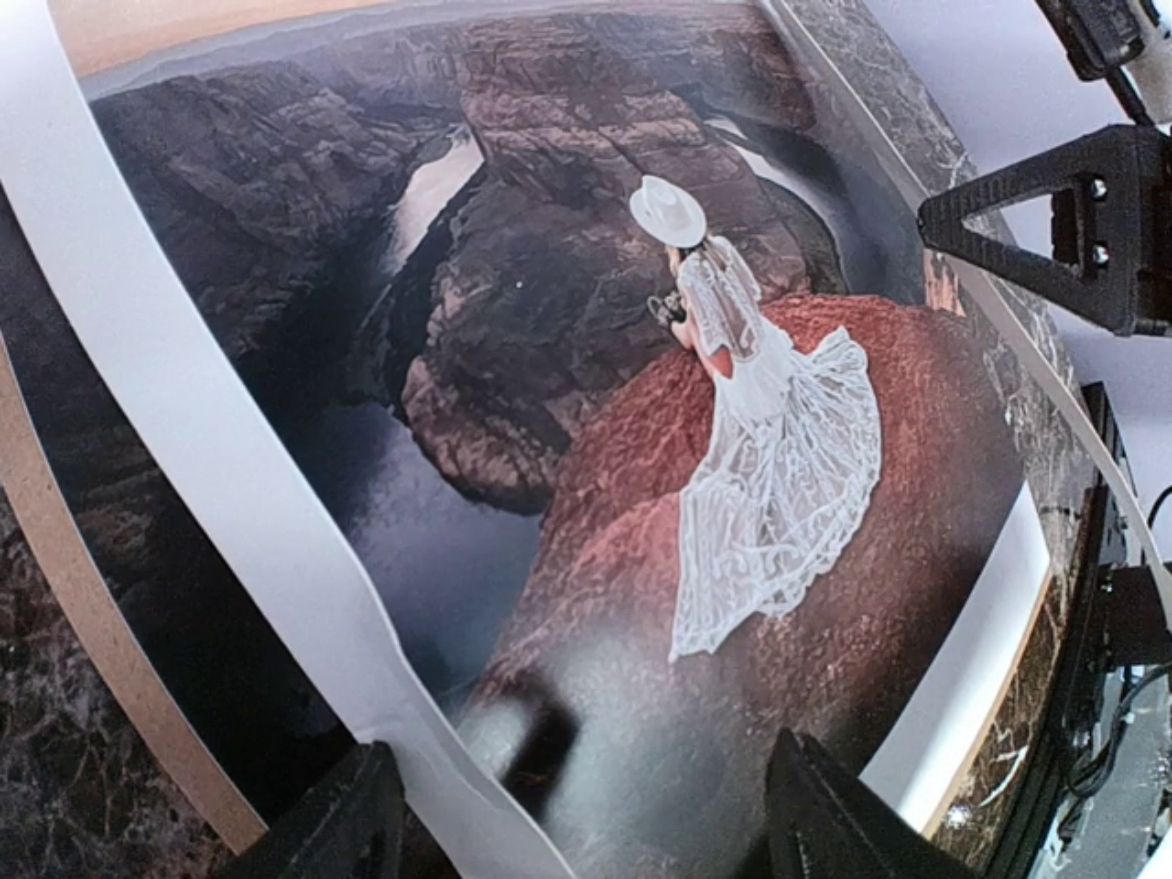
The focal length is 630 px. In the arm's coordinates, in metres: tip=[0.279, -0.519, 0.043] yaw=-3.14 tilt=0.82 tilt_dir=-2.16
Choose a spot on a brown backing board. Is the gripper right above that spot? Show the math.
Brown backing board: pixel (85, 588)
Spot straight below the gripper: (528, 749)
Gap right in the picture ~ -0.080 m
Gap up in the picture ~ 0.028 m
Picture right, in the arm's axes = (cos(yaw), sin(yaw)) = (cos(-3.14), sin(-3.14)) = (-1.000, -0.002)
Picture up, in the arm's axes = (-sin(yaw), cos(yaw)) = (0.002, -1.000)
Move = gap right * picture right + gap up * picture up = -0.080 * (-1.000, -0.002) + 0.028 * (0.002, -1.000) = (0.080, -0.028) m
Target = tip + move = (0.279, -0.519) + (0.080, -0.028) = (0.359, -0.547) m
Distance to move = sqrt(0.080**2 + (-0.028)**2) = 0.085 m
Lined up (within 0.02 m)? 0.085 >= 0.02, so no
